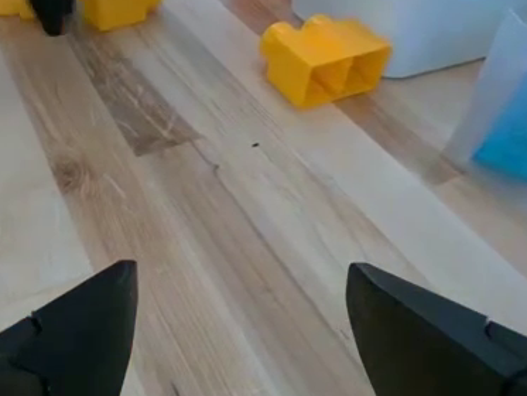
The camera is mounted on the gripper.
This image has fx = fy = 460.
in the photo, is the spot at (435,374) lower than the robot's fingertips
Yes
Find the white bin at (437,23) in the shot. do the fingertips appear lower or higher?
Lower
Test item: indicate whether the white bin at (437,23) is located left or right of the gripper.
Right
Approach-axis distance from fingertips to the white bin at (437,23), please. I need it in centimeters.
20.8 cm
